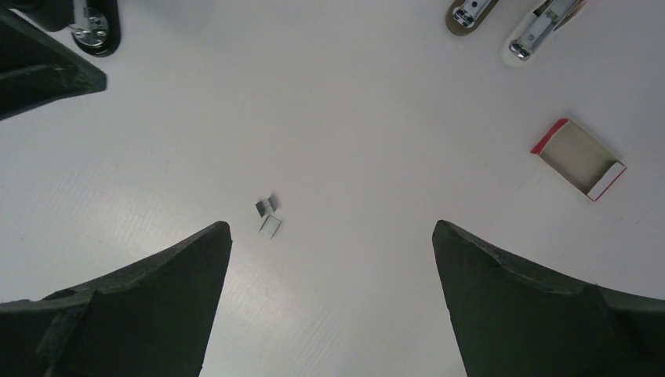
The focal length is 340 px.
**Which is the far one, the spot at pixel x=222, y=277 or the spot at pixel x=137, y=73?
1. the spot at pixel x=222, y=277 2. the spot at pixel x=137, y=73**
2

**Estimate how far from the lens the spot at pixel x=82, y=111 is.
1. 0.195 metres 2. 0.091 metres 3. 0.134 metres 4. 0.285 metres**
4

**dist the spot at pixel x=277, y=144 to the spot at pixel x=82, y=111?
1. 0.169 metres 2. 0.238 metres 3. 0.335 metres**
1

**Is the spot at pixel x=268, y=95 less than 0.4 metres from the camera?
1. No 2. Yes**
2

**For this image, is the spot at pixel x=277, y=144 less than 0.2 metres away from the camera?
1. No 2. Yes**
1

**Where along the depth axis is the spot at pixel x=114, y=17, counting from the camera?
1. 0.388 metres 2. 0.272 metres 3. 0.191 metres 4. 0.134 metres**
2

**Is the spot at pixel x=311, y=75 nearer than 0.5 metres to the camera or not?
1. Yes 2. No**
1

